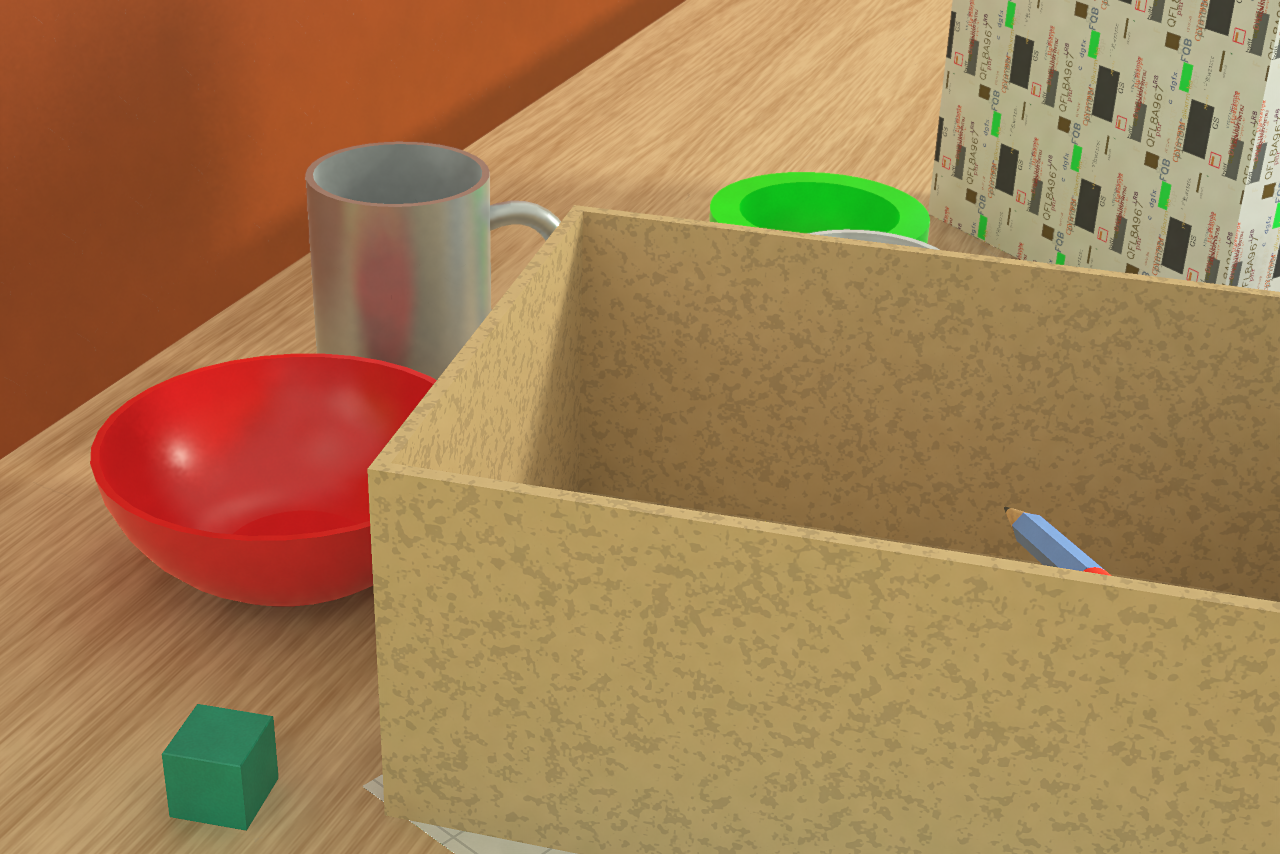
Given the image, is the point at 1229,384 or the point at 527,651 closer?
the point at 527,651

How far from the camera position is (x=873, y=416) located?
654 millimetres

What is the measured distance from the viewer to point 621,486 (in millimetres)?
695

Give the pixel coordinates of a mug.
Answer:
[404,253]

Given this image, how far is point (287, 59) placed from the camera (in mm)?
1039

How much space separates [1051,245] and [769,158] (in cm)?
20.6

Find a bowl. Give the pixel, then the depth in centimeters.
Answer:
(256, 472), 68.7 centimeters

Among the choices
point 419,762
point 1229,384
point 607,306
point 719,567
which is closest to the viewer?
point 719,567

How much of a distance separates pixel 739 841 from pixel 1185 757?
0.414 feet

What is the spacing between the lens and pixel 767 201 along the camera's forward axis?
87.6 centimetres

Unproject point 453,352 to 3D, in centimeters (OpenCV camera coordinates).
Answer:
(-7.5, -3.0, 72.2)

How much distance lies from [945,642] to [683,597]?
0.069 metres

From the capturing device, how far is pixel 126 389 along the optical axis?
77.0 cm

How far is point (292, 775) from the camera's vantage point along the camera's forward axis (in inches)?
21.70

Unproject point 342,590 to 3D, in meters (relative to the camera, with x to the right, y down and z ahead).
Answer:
(-0.101, 0.056, 0.607)

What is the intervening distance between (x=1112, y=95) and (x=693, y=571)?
1.545 ft

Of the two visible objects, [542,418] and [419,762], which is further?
[542,418]

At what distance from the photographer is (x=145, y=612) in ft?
2.050

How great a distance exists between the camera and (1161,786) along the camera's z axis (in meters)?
0.463
